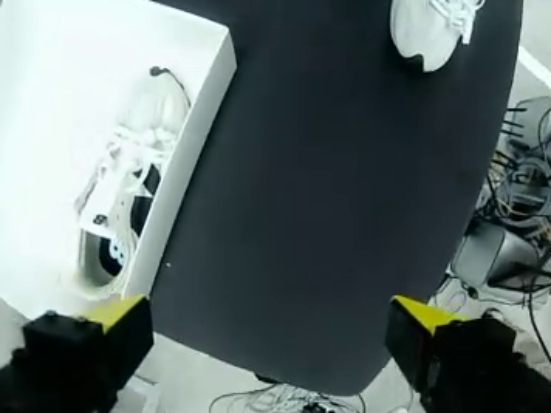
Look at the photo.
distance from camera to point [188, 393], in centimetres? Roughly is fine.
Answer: 135 cm
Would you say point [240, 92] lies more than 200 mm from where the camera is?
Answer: yes
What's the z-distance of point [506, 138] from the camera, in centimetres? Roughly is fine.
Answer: 107 cm
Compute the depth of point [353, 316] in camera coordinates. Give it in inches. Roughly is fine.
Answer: 18 in
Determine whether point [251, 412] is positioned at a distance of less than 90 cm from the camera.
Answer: no
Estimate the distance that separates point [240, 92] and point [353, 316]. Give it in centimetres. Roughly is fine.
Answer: 36 cm
